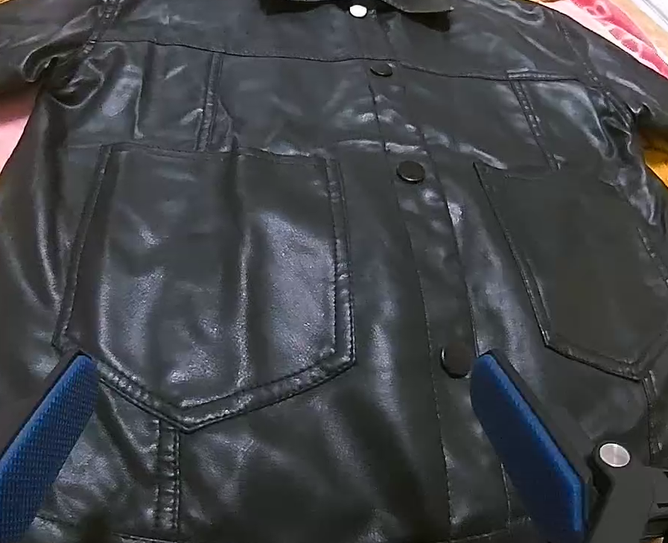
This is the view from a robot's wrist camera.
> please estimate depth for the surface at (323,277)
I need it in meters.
approximately 0.205 meters
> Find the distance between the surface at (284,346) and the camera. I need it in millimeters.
approximately 184 millimeters
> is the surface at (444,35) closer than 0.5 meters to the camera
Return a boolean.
true
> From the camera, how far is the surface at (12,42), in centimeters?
approximately 25.5 centimeters
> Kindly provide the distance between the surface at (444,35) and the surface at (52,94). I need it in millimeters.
approximately 326 millimeters
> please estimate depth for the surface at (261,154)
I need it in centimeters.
approximately 24.3 centimeters
